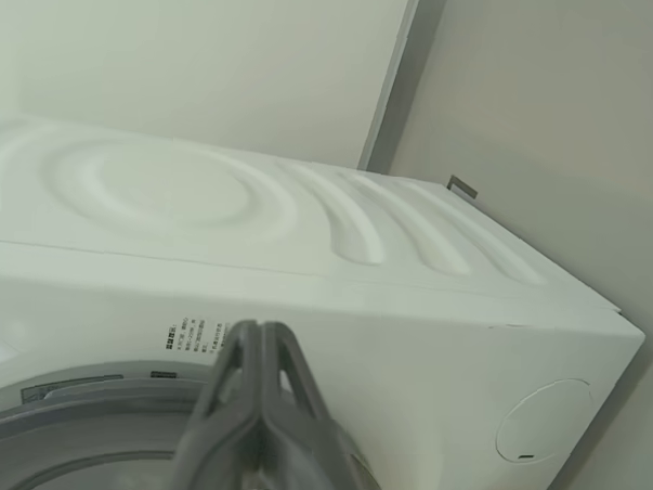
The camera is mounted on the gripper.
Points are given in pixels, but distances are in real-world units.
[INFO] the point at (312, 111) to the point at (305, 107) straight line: 1.3 cm
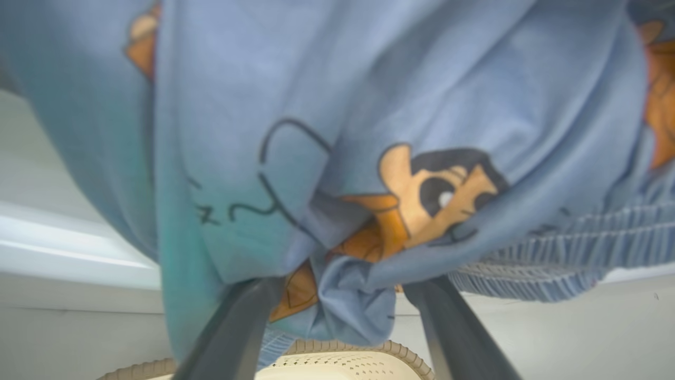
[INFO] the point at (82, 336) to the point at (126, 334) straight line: 3.3 cm
